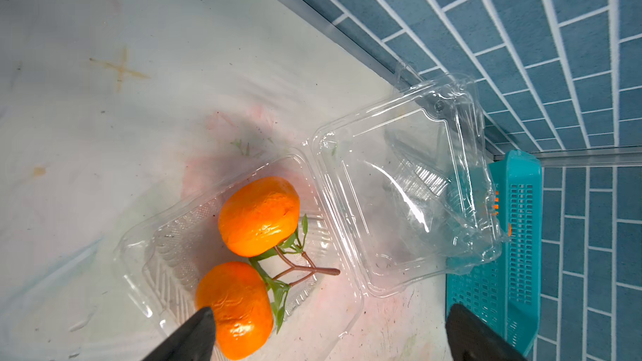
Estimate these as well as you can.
Question: left or right: which way does the orange @ (231, 289) go to reach the teal basket @ (497, 290)?
Answer: Right.

Question: Okay, so there's the orange @ (231, 289). Is the teal basket @ (497, 290) closer to the camera than that, or farther?
Answer: Farther.

